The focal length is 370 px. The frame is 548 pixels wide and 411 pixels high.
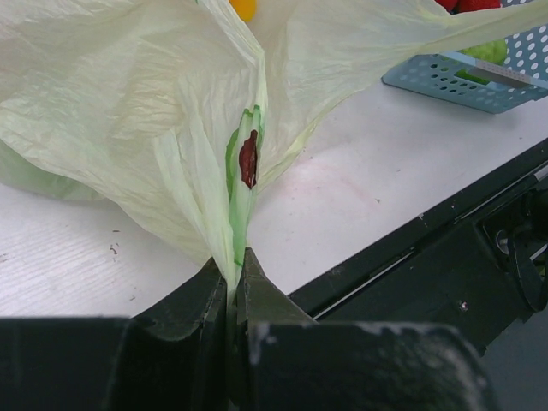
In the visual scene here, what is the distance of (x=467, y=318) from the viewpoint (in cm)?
43.1

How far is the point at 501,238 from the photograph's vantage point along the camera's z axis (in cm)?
47.2

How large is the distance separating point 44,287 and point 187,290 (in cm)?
25.3

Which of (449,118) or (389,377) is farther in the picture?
(449,118)

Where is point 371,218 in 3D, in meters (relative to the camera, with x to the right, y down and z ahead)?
(0.107, 0.015, 0.417)

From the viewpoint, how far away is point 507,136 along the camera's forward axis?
0.533 m

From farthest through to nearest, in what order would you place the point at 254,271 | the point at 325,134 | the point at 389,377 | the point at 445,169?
the point at 445,169 → the point at 325,134 → the point at 254,271 → the point at 389,377

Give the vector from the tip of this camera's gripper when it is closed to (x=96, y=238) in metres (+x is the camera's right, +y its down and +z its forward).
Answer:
(-0.137, 0.009, 0.157)

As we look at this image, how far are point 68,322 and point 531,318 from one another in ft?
1.852

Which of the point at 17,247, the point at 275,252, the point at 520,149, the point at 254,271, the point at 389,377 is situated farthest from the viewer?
the point at 520,149

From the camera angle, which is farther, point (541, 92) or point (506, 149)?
point (506, 149)

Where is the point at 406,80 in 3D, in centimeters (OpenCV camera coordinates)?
(15.5, -14.8, 44.7)

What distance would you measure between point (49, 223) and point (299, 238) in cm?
22.9

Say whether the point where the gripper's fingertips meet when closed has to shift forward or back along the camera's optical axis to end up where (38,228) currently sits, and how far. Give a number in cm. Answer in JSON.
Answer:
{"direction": "forward", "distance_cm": 14.3}

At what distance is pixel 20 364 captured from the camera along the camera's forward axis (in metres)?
0.029

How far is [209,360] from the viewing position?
0.071 meters

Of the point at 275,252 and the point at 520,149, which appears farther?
the point at 520,149

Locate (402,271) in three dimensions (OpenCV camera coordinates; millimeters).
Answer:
(141, 72, 415)

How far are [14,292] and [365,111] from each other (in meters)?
0.399

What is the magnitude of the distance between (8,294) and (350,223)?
322 millimetres

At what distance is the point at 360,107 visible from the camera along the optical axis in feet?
1.468

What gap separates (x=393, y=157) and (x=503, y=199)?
170 millimetres

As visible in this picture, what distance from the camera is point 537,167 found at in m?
0.542

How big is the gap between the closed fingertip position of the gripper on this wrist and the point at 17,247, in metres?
0.234

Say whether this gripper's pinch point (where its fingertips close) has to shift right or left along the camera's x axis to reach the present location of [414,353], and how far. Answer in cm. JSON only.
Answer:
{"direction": "right", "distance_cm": 2.7}

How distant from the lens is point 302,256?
376 millimetres

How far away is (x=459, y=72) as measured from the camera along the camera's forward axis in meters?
0.420
